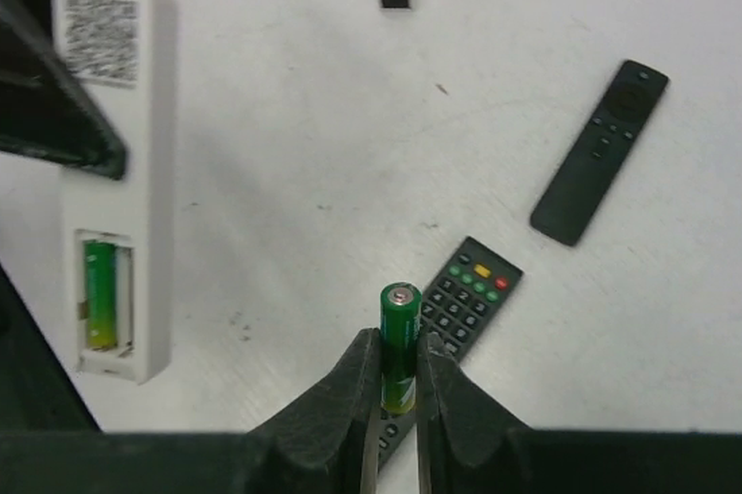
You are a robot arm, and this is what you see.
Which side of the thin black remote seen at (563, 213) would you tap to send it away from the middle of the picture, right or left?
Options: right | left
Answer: left
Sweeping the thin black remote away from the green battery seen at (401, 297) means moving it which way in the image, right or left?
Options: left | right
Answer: right
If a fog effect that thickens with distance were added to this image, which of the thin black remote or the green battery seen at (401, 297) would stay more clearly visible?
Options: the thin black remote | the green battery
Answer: the green battery
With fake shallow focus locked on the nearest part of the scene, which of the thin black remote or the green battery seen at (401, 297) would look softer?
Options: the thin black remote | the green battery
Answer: the thin black remote
